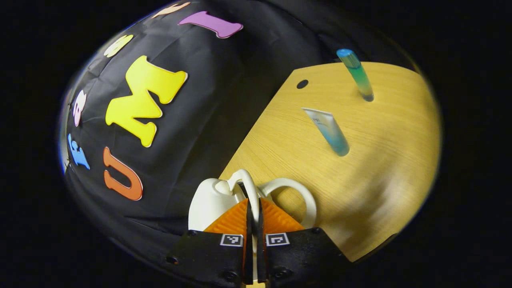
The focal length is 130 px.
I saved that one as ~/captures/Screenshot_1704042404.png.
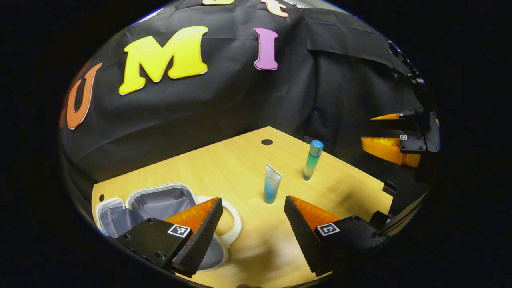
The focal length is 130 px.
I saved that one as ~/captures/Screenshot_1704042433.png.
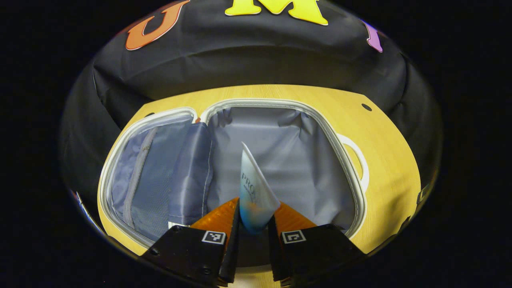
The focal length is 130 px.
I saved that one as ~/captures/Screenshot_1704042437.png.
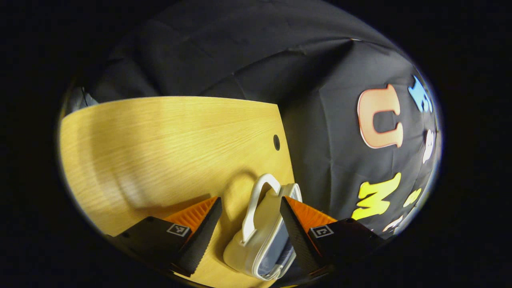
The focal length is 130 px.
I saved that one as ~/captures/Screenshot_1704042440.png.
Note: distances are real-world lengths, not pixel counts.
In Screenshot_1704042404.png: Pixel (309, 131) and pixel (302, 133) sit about 2.2 centimetres from each other.
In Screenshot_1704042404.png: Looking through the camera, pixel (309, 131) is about 30.1 centimetres away.
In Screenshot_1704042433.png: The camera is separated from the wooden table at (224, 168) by 39.6 centimetres.
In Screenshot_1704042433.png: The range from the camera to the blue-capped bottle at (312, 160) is 29.8 centimetres.
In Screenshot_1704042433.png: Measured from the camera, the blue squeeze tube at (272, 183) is 23.4 centimetres away.
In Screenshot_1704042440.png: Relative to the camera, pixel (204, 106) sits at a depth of 14.8 centimetres.
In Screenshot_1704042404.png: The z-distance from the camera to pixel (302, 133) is 31.5 centimetres.
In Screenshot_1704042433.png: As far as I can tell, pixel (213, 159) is 43.4 centimetres from the camera.
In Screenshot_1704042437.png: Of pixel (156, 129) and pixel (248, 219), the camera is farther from pixel (156, 129).
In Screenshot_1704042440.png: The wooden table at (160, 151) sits 9.1 centimetres from the camera.
